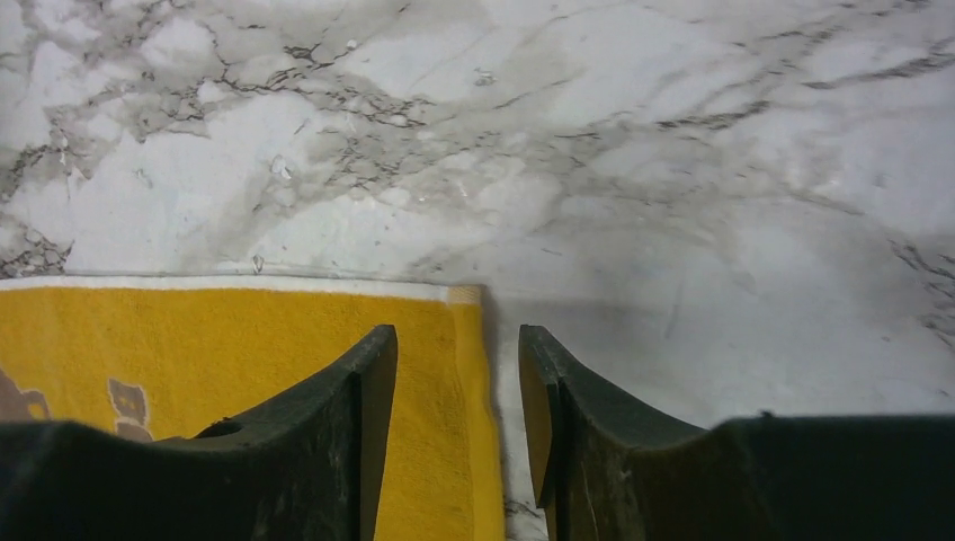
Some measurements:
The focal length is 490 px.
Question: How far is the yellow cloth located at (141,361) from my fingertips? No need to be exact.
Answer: 8 inches.

